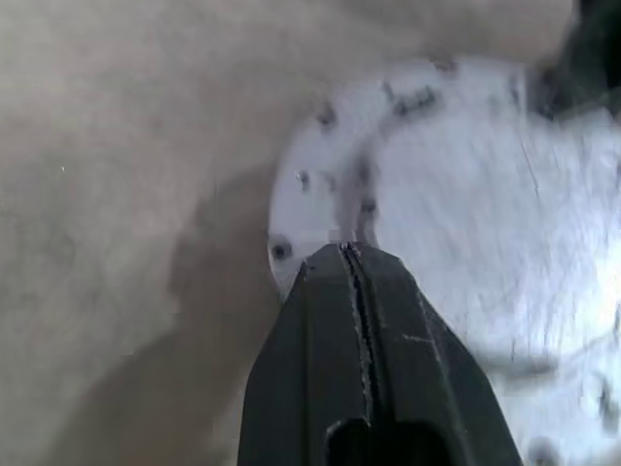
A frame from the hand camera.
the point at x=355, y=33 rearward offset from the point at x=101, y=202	53 millimetres.
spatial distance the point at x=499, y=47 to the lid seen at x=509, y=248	125 millimetres.
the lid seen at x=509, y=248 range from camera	109 millimetres.
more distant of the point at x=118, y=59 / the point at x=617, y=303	The point at x=118, y=59.
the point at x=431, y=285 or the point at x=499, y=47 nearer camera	The point at x=431, y=285.
